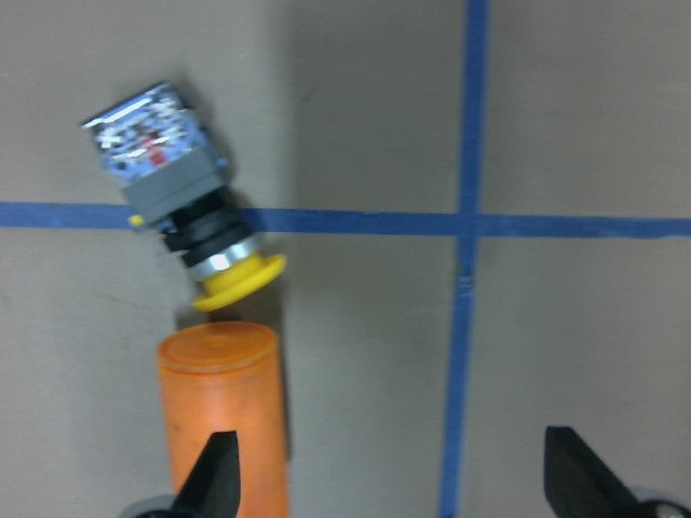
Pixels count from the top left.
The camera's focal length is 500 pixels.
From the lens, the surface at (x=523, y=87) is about 21.1cm away.
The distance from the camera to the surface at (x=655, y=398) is 25.4cm.
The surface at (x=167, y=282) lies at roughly 21.0cm from the camera.
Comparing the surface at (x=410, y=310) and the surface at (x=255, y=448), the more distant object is the surface at (x=410, y=310).
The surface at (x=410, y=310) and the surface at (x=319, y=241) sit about 5.2cm from each other.
